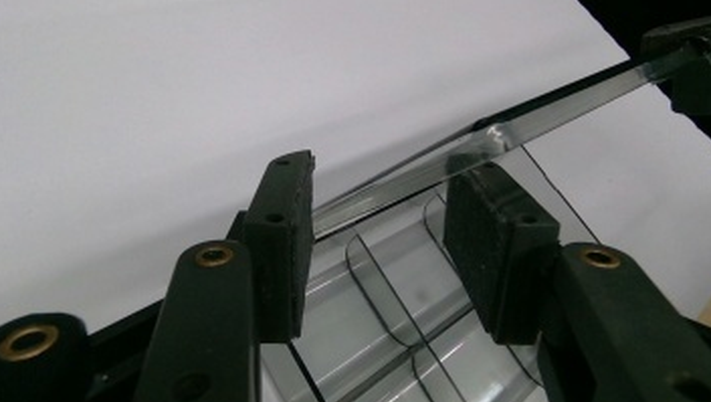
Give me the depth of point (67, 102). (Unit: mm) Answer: Depth: 217 millimeters.
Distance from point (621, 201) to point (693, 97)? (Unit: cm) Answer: Somewhere around 20 centimeters.
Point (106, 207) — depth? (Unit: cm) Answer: It's roughly 20 centimeters from the lens.
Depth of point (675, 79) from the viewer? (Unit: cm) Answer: Roughly 17 centimeters.
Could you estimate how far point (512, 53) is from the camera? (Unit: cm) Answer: 40 centimeters, roughly.
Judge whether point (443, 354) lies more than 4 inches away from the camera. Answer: Yes
